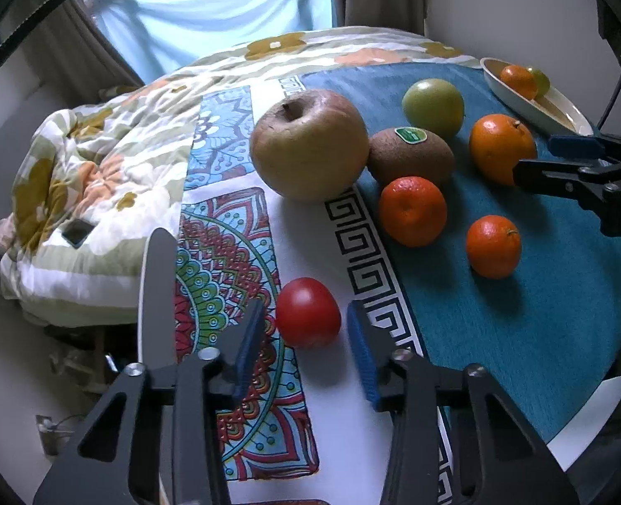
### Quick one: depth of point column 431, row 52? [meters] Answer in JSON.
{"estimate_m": 0.701}

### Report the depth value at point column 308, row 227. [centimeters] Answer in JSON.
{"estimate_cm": 15.8}

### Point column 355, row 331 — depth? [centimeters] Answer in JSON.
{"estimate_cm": 10.1}

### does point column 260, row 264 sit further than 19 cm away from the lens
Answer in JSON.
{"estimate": false}

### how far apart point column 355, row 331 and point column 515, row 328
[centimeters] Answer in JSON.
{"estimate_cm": 10.4}

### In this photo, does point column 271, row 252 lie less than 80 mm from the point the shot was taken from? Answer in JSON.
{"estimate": false}

